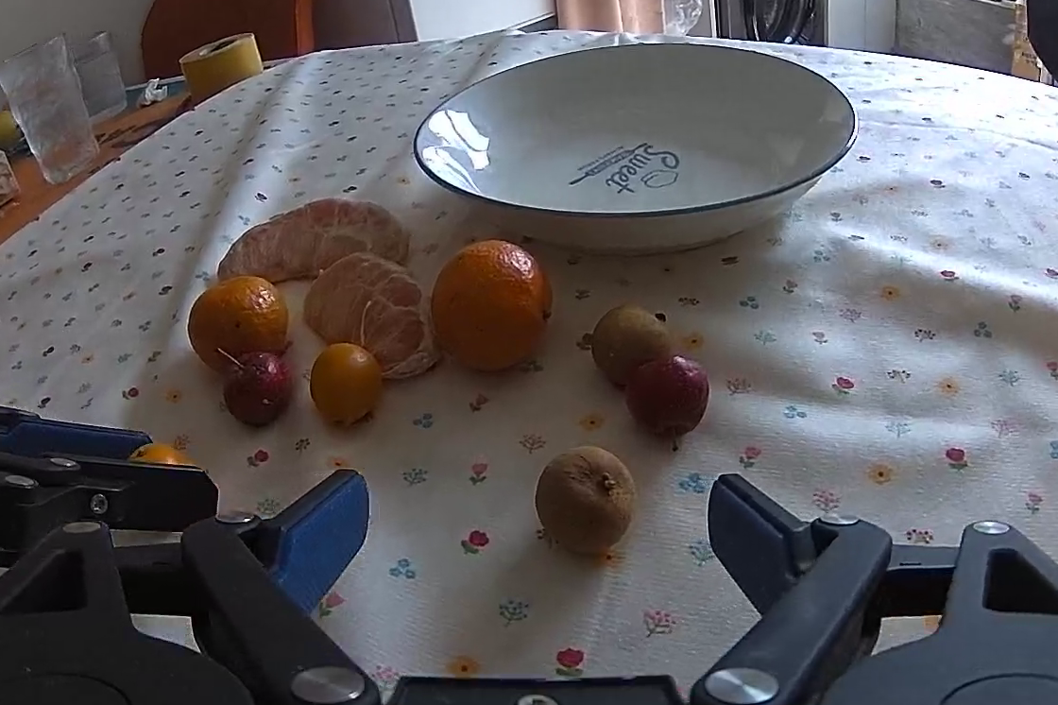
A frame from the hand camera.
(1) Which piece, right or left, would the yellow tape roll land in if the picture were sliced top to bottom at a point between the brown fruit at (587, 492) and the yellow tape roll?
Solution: Left.
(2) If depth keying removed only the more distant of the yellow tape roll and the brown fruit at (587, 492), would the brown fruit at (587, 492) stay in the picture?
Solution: Yes.
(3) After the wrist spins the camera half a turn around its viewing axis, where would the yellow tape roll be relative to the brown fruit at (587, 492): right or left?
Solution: Right.
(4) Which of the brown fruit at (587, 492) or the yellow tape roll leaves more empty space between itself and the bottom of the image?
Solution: The yellow tape roll.
